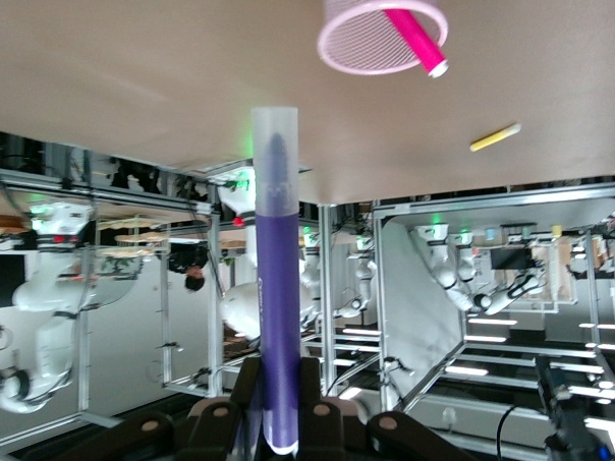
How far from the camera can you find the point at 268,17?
401 mm

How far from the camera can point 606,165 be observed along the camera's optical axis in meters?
1.169

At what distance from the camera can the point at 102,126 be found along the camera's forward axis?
2.248 feet

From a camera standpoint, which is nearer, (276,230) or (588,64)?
(276,230)

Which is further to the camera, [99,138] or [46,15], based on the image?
[99,138]

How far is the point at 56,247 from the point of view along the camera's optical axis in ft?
4.929

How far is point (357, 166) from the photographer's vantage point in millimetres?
1076

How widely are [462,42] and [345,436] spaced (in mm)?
478

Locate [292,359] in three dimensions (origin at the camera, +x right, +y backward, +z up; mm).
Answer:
(-6, -151, -50)

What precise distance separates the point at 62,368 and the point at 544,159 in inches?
76.25

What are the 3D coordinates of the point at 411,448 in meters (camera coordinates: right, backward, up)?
(0.026, -0.098, -0.054)

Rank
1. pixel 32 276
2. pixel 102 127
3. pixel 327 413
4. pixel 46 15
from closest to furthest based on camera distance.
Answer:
pixel 327 413
pixel 46 15
pixel 102 127
pixel 32 276

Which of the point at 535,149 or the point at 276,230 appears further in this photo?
the point at 535,149

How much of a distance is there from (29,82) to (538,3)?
2.009 feet

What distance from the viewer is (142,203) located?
1.624m

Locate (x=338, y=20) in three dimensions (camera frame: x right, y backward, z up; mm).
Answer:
(22, -286, 152)

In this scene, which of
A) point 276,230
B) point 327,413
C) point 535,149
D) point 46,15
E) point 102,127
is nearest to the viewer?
point 327,413

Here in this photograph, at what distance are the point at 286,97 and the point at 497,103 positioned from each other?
34.9 centimetres

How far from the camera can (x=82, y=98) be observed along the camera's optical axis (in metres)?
0.568

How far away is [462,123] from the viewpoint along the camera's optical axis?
2.452 ft

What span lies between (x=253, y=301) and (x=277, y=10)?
0.636 metres

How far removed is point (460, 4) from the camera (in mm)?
390

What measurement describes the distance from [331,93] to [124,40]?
28.5 centimetres
